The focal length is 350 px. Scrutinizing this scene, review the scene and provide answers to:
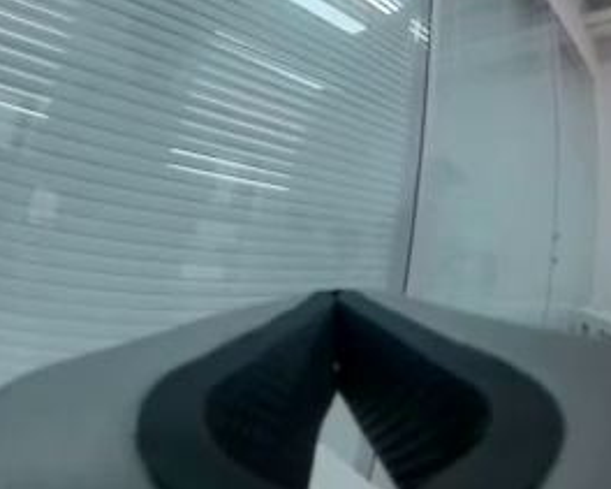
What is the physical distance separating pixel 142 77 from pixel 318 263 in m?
0.532

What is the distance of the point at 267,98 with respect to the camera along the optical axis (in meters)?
0.653

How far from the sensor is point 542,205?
163.9 cm

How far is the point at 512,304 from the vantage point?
1.525m

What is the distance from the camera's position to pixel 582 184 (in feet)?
7.035

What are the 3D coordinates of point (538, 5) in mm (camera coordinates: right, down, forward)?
(1398, -1288, 1471)

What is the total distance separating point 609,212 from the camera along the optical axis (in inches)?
98.87

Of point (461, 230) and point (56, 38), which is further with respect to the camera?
point (461, 230)

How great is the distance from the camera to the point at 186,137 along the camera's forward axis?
0.580 metres

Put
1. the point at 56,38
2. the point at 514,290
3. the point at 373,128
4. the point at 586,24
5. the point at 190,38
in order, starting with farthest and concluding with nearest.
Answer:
the point at 586,24 > the point at 514,290 > the point at 373,128 > the point at 190,38 > the point at 56,38

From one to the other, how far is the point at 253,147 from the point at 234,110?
82mm

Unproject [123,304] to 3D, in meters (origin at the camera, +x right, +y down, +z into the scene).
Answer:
(-0.306, 0.115, 0.585)

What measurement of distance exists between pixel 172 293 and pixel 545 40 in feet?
7.320

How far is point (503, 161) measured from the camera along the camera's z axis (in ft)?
4.273

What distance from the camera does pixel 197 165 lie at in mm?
604

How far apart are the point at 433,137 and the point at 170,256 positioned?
2.673 feet

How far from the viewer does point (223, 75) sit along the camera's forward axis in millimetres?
590

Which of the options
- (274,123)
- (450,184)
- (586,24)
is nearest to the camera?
(274,123)

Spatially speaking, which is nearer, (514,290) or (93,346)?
(93,346)

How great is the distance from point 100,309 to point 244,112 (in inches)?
17.17

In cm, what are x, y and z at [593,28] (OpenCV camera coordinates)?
(275.9, -178.6, 225.6)

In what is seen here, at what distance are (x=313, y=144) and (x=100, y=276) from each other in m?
0.491

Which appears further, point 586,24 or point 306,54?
point 586,24
